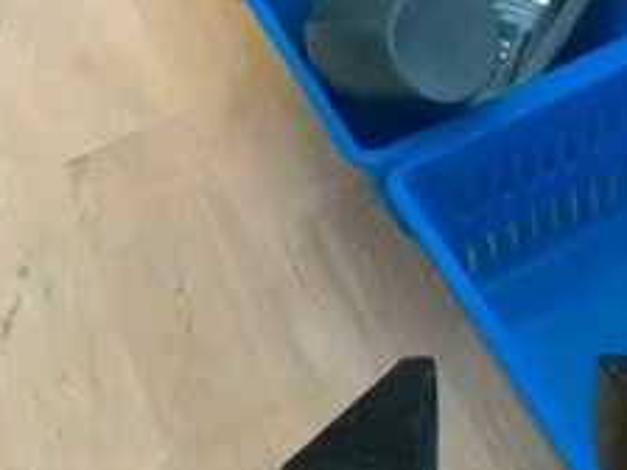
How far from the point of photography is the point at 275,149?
0.320 m

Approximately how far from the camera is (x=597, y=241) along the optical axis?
0.270 metres

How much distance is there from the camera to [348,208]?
300mm

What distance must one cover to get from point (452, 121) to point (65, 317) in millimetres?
141

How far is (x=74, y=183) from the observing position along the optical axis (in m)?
0.329

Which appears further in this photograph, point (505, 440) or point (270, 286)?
point (270, 286)

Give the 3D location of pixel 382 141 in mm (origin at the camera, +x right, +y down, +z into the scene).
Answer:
(20, -26, 248)

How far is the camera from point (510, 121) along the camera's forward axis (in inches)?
9.13

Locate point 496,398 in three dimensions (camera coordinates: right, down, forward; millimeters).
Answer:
(52, 46, 251)

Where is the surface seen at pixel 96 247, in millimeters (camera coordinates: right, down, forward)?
(-70, 4, 310)

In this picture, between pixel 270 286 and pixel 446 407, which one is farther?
pixel 270 286

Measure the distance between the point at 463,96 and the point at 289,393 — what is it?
10.1 centimetres

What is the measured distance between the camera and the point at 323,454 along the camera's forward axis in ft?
0.254

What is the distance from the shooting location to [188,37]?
362 mm

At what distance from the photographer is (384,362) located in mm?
265

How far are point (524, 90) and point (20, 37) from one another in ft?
0.750

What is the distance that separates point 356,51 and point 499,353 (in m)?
0.086

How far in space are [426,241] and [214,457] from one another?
0.093m

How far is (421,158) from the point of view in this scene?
22.9 cm
